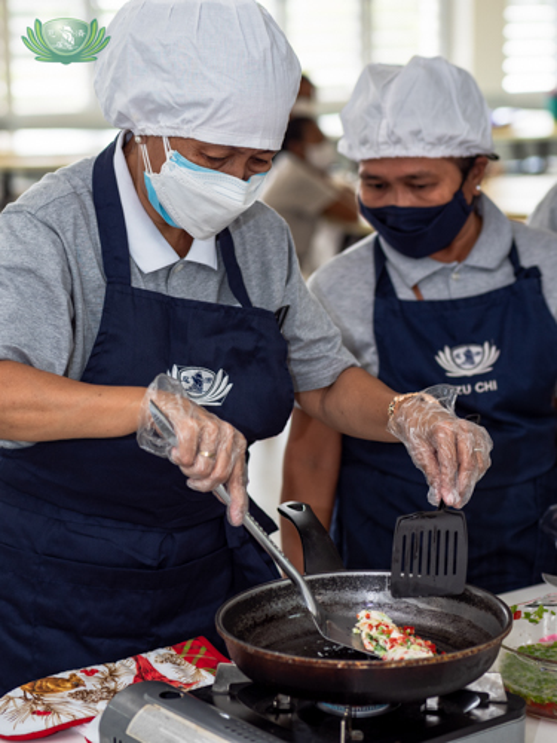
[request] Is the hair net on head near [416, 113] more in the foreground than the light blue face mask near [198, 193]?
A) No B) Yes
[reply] A) No
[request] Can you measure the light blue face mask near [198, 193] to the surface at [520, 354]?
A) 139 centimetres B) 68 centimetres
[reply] B) 68 centimetres
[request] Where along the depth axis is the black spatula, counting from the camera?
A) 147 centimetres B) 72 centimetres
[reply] A) 147 centimetres
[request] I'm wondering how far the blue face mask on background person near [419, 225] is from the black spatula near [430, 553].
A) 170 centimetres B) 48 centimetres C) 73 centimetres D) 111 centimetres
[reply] C) 73 centimetres
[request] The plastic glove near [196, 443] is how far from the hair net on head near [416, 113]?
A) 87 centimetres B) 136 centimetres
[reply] A) 87 centimetres
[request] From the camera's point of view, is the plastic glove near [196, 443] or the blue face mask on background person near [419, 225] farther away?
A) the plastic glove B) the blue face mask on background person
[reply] B) the blue face mask on background person
